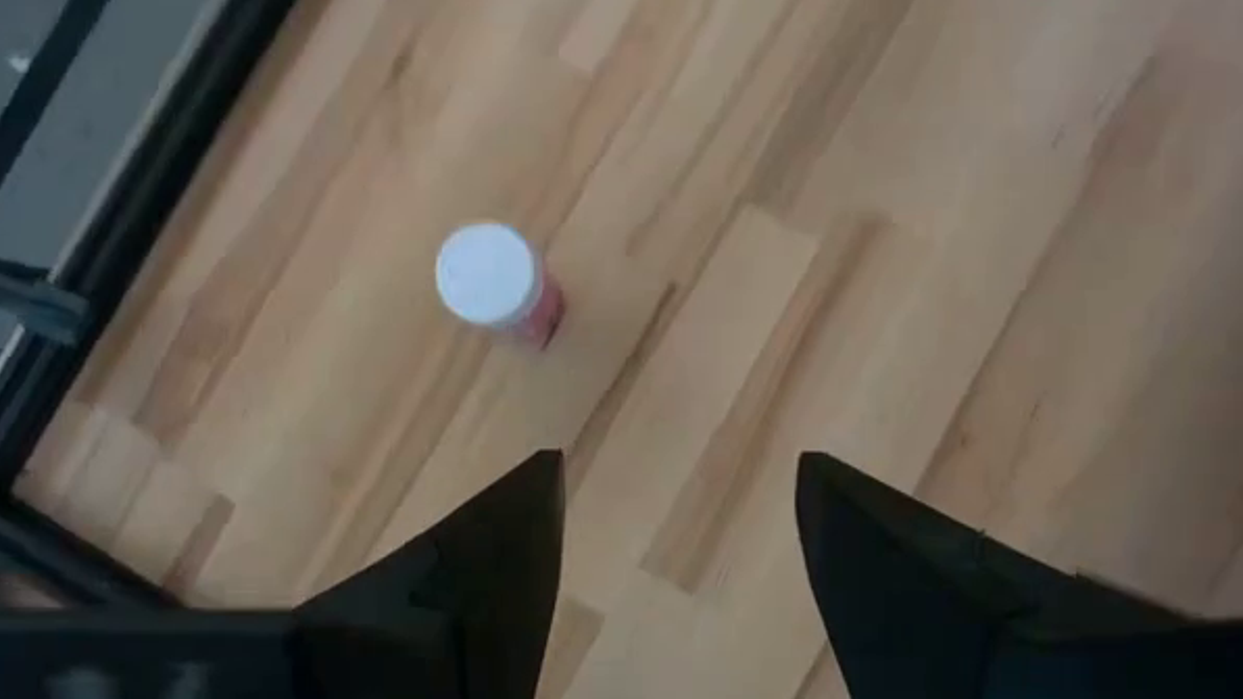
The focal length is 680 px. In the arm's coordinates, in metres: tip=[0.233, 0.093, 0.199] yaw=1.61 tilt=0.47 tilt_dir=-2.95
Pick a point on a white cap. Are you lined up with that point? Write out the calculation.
White cap: pixel (489, 270)
Going straight down, the gripper lands at: (689, 464)
Offset right in the image ~ -0.074 m
Offset up in the image ~ 0.073 m
Image right, in the arm's axes = (cos(yaw), sin(yaw)) = (cos(1.61), sin(1.61)) = (-0.039, 0.999)
Image up, in the arm's axes = (-sin(yaw), cos(yaw)) = (-0.999, -0.039)
Move = offset right * image right + offset up * image up = -0.074 * (-0.039, 0.999) + 0.073 * (-0.999, -0.039) = (-0.070, -0.077) m
New position = tip + move = (0.233, 0.093) + (-0.070, -0.077) = (0.163, 0.016) m
Length of the move = sqrt((-0.070)**2 + (-0.077)**2) = 0.104 m
Lined up (within 0.02 m)? 0.104 >= 0.02, so no
